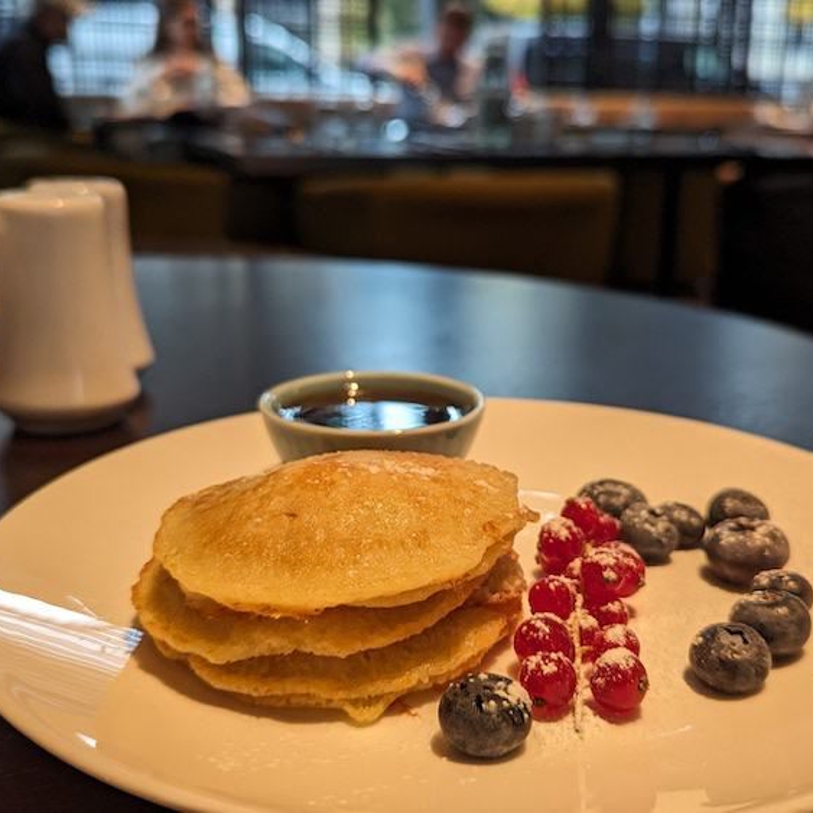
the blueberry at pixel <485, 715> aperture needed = 1.8 cm
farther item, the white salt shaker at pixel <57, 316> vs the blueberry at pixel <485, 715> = The white salt shaker
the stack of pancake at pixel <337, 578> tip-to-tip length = 9.4 cm
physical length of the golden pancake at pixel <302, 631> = 9.4 cm
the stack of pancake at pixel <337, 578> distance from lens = 35.2 cm
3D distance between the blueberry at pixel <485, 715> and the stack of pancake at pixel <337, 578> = 5.3 cm
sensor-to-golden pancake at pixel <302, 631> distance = 34.7 cm
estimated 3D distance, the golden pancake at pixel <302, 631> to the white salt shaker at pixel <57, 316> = 20.8 cm
